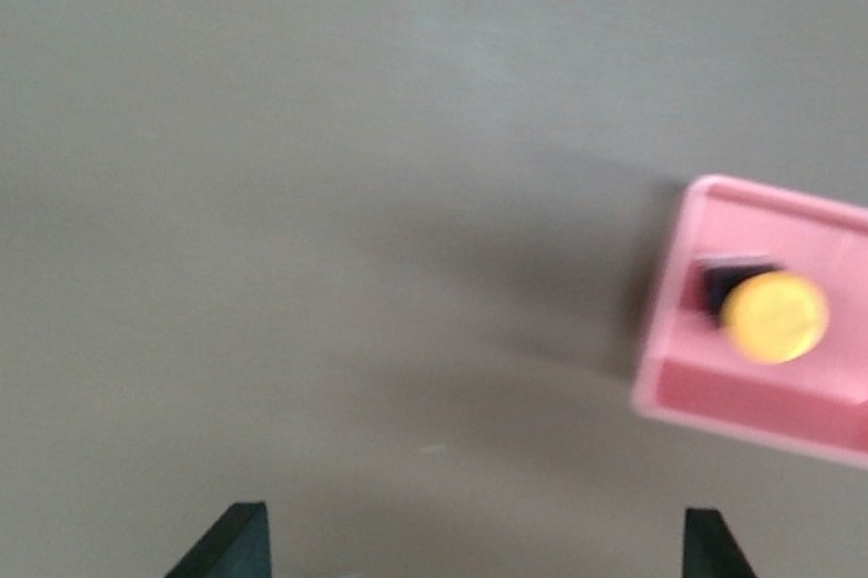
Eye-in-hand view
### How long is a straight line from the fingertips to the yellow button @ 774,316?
~17.3 centimetres

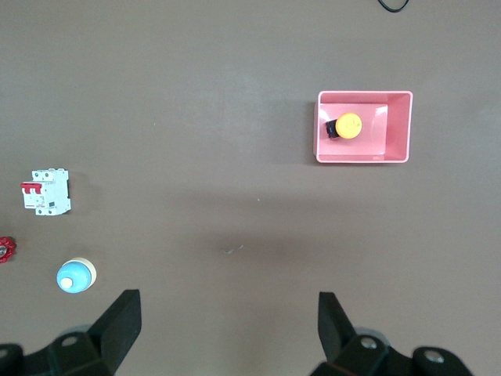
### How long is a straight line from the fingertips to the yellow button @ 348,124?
~36.2 centimetres

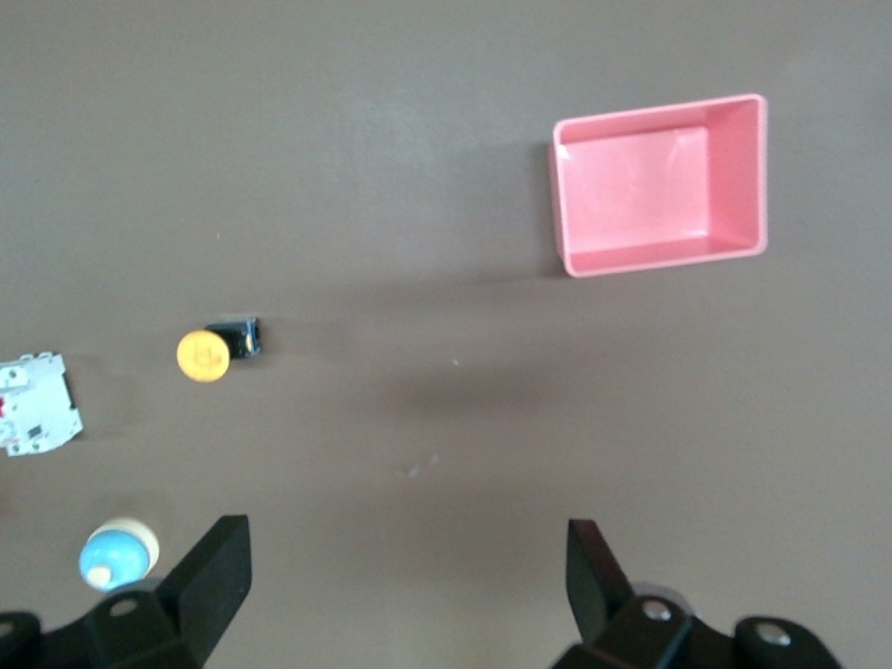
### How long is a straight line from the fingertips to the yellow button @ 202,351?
~29.3 centimetres

